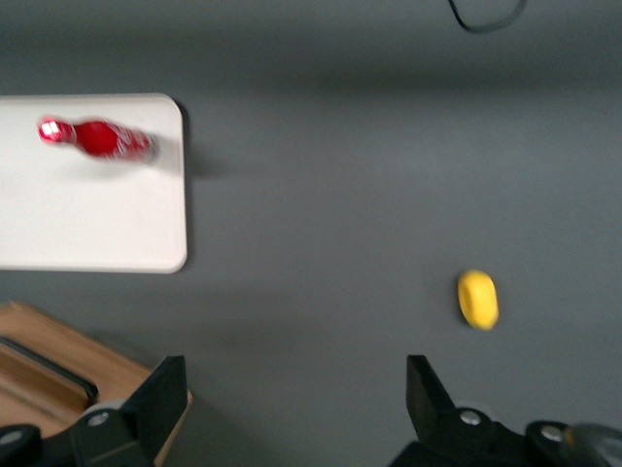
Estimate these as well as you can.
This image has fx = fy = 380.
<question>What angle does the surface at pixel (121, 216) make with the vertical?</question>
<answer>Approximately 90°</answer>
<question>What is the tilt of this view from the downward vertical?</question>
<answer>Approximately 7°</answer>
